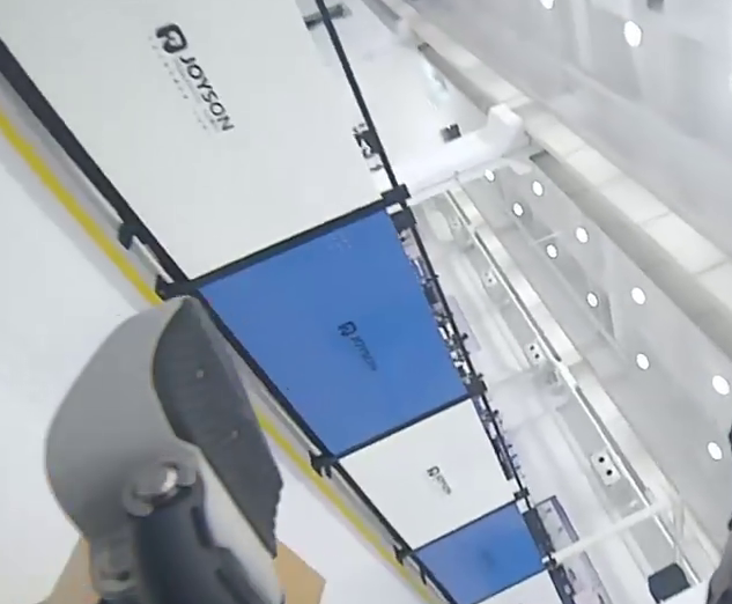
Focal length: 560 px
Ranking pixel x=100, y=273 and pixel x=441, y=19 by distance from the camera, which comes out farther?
Pixel x=441, y=19, it's more distant.
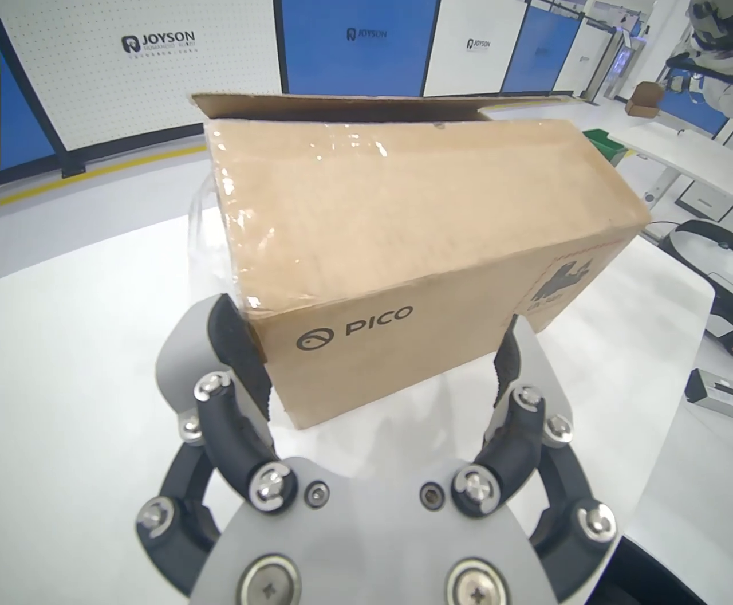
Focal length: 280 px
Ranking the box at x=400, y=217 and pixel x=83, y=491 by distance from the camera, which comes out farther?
Pixel x=83, y=491, it's more distant.
